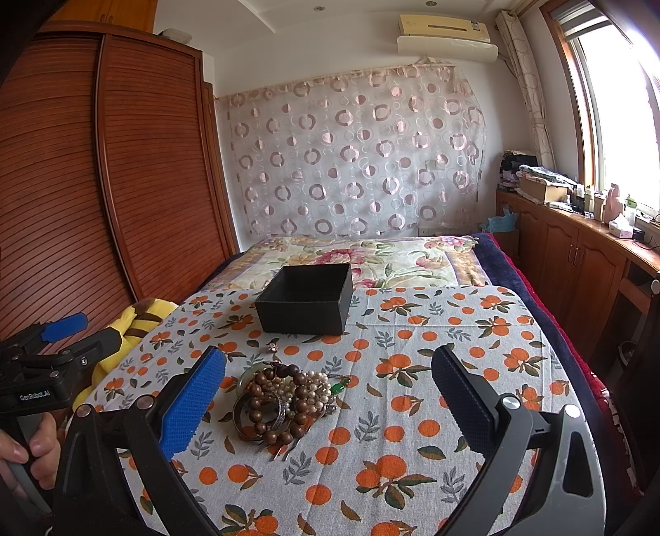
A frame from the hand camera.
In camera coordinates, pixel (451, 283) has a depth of 0.944 m.
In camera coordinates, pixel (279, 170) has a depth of 2.124 m.
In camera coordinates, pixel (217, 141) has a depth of 2.009 m.
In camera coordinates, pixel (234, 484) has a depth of 0.165 m.
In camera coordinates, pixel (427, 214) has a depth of 2.048 m.
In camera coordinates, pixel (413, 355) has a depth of 0.298 m.
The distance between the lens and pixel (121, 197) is 0.710 m.
